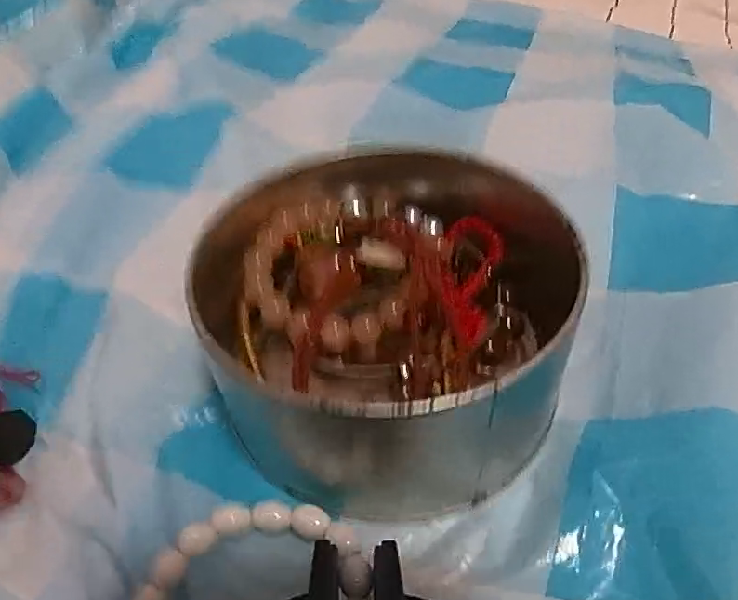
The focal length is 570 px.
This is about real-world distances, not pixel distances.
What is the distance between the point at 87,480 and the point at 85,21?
1.290 ft

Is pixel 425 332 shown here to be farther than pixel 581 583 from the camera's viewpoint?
Yes

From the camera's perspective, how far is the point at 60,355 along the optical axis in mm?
176

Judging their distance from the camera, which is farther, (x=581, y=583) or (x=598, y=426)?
(x=598, y=426)

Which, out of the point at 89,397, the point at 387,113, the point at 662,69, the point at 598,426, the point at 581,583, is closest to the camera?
the point at 581,583

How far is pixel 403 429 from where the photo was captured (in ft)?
0.352

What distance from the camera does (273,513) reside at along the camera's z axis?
0.130 metres

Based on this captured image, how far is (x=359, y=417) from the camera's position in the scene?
0.344 feet

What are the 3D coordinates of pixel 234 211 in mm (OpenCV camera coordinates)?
(-37, -25, 156)

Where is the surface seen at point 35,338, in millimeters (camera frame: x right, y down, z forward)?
(-120, 9, 183)

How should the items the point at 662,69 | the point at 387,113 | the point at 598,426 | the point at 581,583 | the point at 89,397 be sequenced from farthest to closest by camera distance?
the point at 662,69, the point at 387,113, the point at 89,397, the point at 598,426, the point at 581,583

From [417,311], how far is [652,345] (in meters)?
0.074

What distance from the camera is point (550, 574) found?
0.377ft

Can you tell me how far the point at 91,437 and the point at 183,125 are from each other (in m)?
0.160

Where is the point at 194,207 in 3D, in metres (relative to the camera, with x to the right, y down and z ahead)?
(-0.068, -0.038, 0.219)

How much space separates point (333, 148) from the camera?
24.3cm

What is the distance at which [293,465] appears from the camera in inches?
5.04

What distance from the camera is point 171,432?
0.156 m

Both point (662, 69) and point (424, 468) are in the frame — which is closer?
point (424, 468)

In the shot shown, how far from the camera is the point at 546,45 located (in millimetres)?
351

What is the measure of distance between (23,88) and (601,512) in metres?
0.434

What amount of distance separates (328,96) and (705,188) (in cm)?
18.1

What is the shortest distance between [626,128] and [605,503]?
18.0 centimetres
